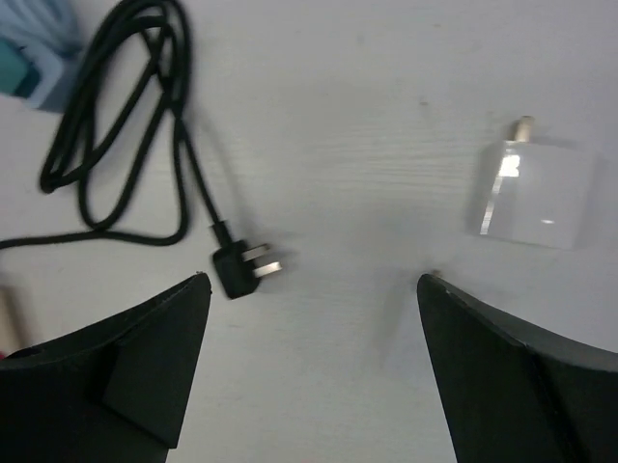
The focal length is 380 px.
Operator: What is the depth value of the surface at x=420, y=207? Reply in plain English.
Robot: The picture puts the surface at x=420, y=207 at a depth of 25.2 cm.
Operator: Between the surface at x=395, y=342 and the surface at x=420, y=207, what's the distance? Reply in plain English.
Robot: The estimated distance from the surface at x=420, y=207 to the surface at x=395, y=342 is 9.5 cm.
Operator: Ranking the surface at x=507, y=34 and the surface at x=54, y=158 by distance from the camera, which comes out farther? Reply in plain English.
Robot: Between the surface at x=507, y=34 and the surface at x=54, y=158, the one lying at greater depth is the surface at x=54, y=158.
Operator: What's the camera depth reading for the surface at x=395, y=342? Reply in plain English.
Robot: Along the camera's viewing axis, the surface at x=395, y=342 is 26.5 cm out.
